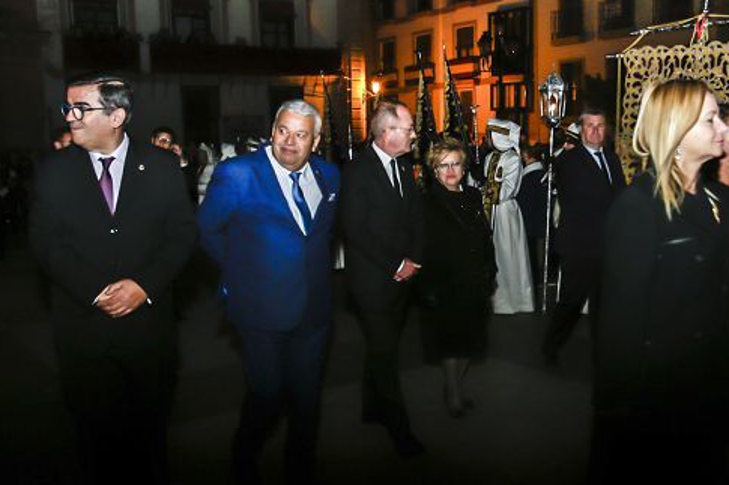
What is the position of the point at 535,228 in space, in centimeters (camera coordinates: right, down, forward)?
(185, -15, 846)

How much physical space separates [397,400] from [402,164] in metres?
1.33

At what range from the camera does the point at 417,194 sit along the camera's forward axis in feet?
15.2

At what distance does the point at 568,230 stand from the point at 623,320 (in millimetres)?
3391

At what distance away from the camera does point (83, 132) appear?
10.9 feet

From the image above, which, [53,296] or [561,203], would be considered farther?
[561,203]

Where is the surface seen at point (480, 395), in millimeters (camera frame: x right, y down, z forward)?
(797, 1046, 5416)

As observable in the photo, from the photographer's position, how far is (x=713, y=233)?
262 centimetres

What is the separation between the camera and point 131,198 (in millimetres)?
3368

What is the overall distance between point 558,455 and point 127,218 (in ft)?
8.41

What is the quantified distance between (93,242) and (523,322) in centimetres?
503

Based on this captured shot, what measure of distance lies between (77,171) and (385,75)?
3493 centimetres

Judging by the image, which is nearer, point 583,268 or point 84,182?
point 84,182

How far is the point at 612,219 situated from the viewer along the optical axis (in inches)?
103

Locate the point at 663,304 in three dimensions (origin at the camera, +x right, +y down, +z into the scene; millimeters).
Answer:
(999, 206, 2569)

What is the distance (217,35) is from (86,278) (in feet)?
84.1

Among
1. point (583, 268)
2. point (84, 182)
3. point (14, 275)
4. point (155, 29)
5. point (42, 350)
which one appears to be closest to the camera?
point (84, 182)

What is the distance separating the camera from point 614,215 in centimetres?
262

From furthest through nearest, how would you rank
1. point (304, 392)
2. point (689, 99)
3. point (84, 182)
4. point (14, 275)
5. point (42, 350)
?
1. point (14, 275)
2. point (42, 350)
3. point (304, 392)
4. point (84, 182)
5. point (689, 99)

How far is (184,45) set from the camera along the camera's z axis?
86.8ft

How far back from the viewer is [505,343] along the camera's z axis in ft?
22.2

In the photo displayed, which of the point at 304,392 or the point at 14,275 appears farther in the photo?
the point at 14,275

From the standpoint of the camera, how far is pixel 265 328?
3786 mm
